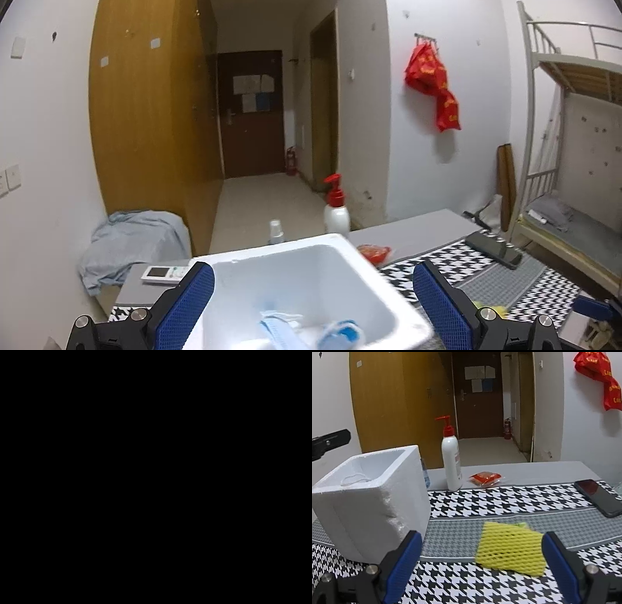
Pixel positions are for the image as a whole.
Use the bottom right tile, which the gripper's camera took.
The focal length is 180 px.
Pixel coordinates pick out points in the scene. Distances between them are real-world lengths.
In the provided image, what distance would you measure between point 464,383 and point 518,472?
3565 mm

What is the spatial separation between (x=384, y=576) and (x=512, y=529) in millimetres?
224

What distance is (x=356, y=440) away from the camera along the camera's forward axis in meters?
1.492

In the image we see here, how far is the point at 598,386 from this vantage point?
100.4cm

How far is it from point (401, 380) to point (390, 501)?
1.418 m

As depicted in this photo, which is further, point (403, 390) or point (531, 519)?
point (403, 390)

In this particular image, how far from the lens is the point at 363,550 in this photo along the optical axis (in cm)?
25.3

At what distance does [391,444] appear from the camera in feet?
5.014

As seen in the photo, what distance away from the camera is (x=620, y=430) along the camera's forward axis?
3.701 feet

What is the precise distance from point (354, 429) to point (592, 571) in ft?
6.119

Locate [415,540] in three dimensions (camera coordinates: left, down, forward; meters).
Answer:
(0.034, 0.040, 0.106)

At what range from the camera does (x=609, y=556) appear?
0.710 ft

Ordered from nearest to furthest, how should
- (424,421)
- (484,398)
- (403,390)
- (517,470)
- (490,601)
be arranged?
1. (490,601)
2. (517,470)
3. (403,390)
4. (424,421)
5. (484,398)

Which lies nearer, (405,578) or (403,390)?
(405,578)

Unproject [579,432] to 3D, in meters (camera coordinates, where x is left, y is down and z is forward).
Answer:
(-0.911, -0.383, 1.212)

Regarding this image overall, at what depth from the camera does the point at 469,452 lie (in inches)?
123.83

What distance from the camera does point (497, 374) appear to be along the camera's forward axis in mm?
3313

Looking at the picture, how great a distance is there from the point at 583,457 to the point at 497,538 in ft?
4.746

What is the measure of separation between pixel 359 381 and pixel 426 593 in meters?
1.770

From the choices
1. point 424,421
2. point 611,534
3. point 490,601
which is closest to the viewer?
point 490,601

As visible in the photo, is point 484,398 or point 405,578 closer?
point 405,578

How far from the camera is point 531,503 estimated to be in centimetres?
39.7

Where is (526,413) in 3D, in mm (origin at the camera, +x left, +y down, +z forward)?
(-934, -1038, 2608)
